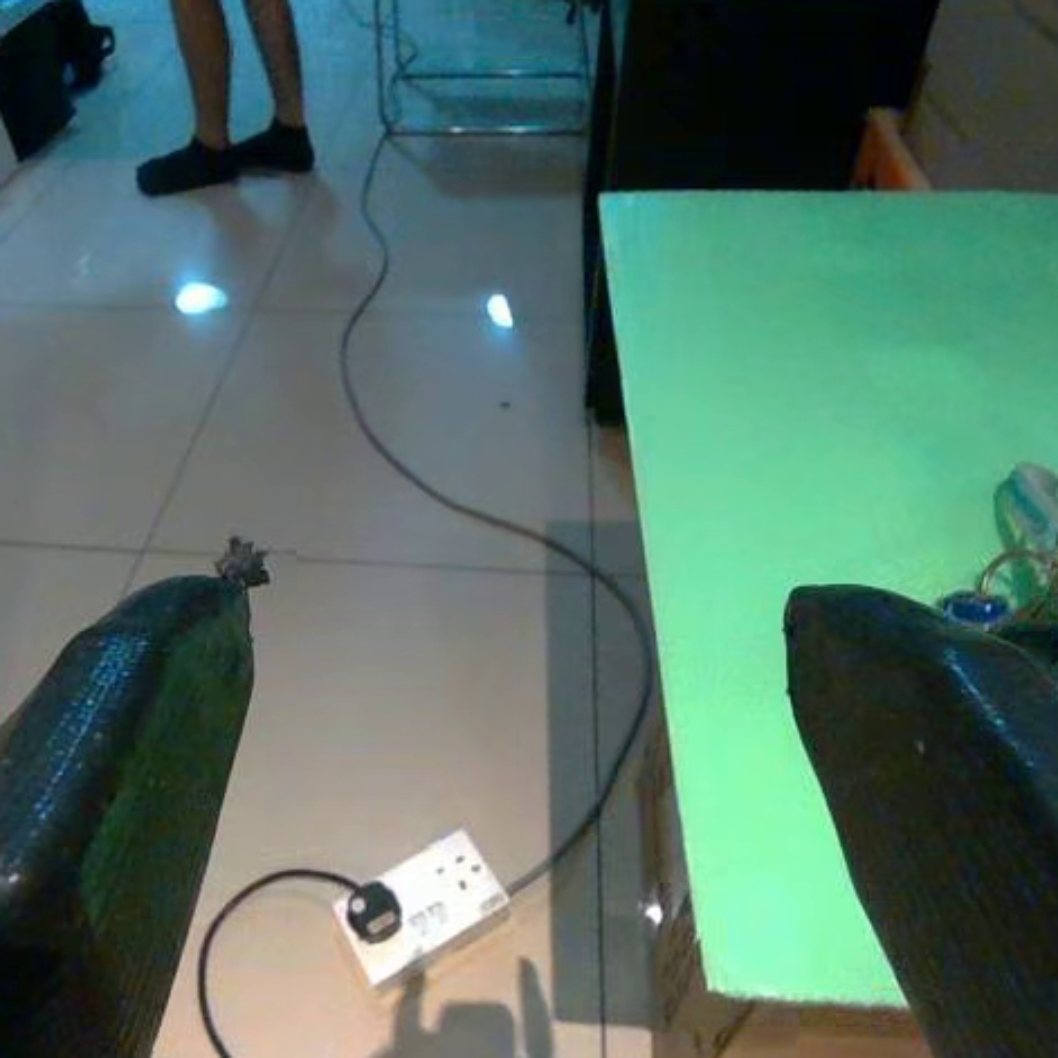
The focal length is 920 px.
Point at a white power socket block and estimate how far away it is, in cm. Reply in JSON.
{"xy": [448, 888], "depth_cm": 76.1}
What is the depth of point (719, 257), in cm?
48.2
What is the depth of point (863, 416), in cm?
38.1
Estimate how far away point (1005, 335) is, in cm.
42.3
